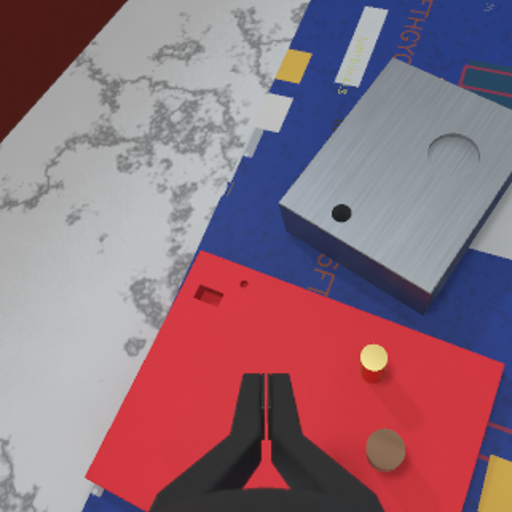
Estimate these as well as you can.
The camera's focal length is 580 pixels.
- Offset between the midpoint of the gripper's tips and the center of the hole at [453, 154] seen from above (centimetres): 16.6
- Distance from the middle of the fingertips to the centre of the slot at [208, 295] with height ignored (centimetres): 9.4
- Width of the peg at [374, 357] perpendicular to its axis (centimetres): 1.2
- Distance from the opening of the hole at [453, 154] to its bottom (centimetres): 0.3
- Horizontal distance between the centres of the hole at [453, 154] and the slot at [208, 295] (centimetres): 15.5
